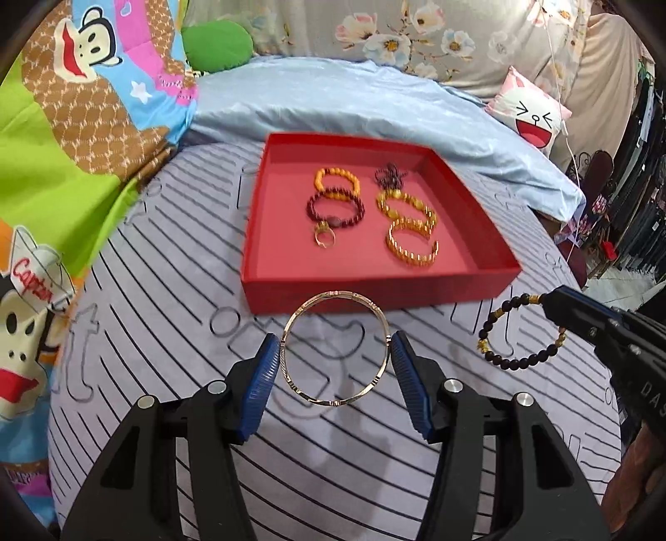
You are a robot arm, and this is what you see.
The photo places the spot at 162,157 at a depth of 33.7cm.
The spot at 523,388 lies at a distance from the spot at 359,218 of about 24.8cm.
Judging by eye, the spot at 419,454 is 14.1cm from the camera.
